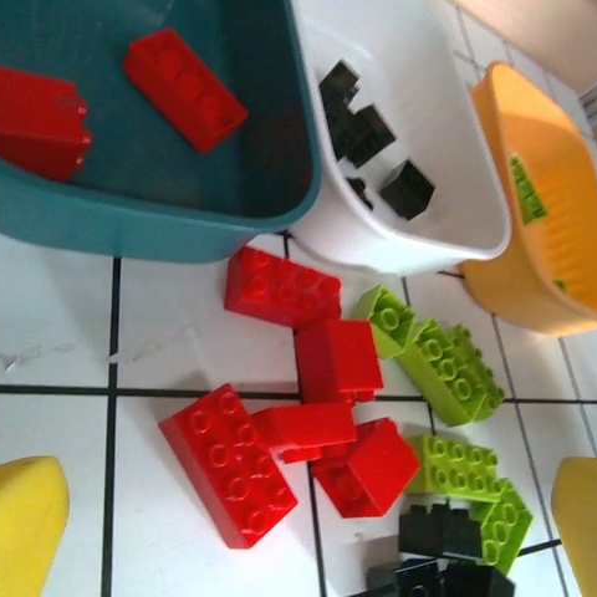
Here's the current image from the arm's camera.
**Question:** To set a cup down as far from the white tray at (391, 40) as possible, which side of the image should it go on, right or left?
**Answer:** Left.

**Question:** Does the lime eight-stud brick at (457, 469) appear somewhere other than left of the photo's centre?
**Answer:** Yes.

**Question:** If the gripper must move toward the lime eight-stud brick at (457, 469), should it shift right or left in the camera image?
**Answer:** Right.

